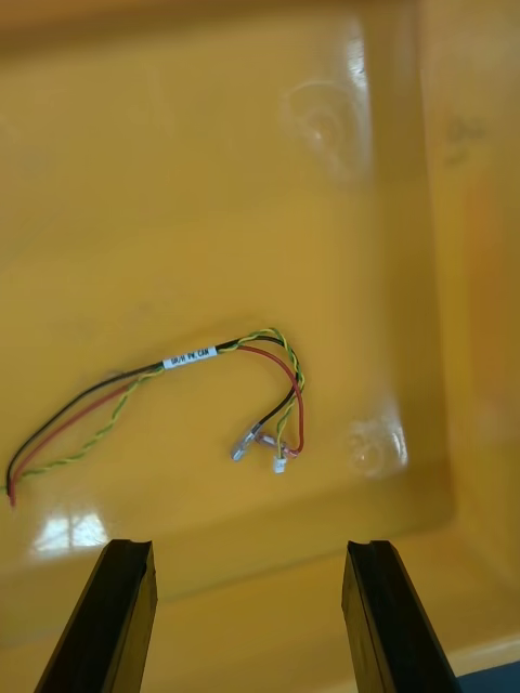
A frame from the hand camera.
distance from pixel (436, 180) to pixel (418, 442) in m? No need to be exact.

~0.13 m

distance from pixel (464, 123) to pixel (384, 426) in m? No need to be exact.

~0.14 m

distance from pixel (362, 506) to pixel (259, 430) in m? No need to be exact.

~0.08 m

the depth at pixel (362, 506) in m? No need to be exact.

~0.23 m

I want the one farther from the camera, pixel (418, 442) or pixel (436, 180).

pixel (418, 442)

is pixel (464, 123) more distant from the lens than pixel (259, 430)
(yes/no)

no

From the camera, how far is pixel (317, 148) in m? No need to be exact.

~0.18 m

